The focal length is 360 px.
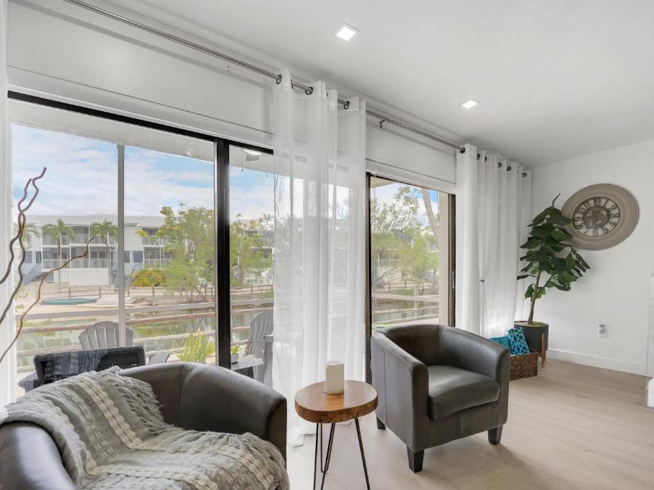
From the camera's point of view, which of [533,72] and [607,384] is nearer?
[533,72]

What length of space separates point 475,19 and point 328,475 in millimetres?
2658

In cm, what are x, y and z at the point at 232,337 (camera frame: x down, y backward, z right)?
(61, -240, -62)

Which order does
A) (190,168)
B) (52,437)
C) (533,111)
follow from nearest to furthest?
(52,437), (190,168), (533,111)

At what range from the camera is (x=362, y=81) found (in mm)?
2614

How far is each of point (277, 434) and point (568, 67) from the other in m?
2.83

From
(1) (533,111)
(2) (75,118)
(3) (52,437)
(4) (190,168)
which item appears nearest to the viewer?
(3) (52,437)

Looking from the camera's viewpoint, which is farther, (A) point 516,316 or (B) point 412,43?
(A) point 516,316

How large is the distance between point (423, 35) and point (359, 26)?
15.2 inches

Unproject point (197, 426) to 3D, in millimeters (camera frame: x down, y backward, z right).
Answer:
(824, -1660, -586)

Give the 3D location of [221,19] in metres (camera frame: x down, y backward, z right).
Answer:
(-1.23, -1.99, -0.57)

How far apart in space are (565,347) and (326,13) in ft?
15.1

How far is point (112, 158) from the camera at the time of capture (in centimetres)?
209

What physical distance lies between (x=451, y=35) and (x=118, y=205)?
2153 mm

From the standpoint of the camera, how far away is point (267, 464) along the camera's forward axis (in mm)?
1338

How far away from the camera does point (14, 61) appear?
1.66 meters

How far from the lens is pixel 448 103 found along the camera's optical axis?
9.69ft

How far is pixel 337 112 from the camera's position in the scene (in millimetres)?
2679

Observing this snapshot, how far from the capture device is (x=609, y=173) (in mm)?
4023

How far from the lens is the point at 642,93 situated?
106 inches

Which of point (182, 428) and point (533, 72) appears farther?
point (533, 72)

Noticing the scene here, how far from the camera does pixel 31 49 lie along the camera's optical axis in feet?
5.55

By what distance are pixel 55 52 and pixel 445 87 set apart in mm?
2369
